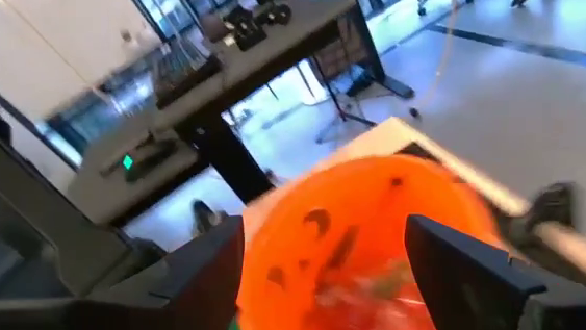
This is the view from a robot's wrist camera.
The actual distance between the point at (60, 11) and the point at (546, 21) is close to 317 cm.
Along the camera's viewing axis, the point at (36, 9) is 231 cm out.
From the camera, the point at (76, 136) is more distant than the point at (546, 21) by 66 cm.
